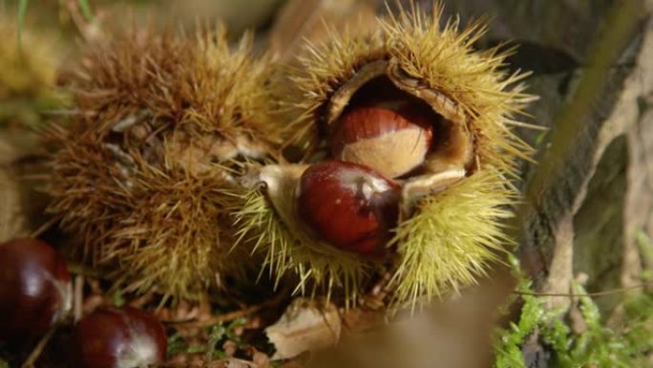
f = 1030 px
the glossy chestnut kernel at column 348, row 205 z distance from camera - 0.26 m.
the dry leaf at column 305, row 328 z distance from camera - 0.29 m.
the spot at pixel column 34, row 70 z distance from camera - 0.38 m.
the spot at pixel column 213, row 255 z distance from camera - 0.30 m.
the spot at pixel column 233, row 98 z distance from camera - 0.30 m.
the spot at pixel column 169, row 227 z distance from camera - 0.29 m.
